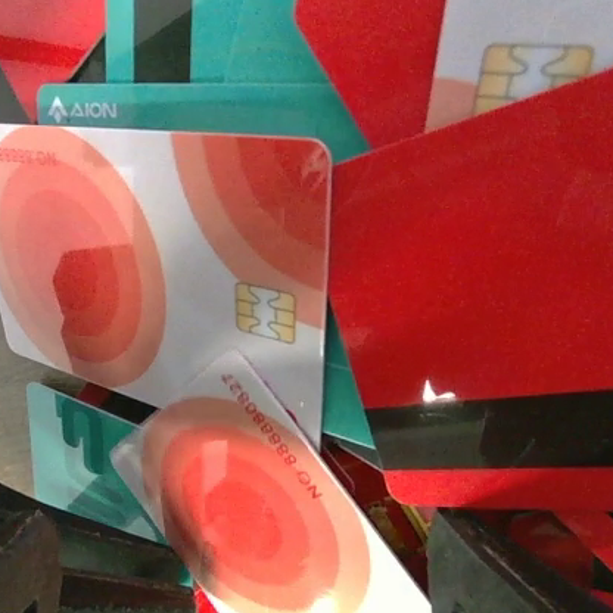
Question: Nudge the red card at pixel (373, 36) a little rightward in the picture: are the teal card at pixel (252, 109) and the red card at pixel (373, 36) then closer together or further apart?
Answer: Further apart

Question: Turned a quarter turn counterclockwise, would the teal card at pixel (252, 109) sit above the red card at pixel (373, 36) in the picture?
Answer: No

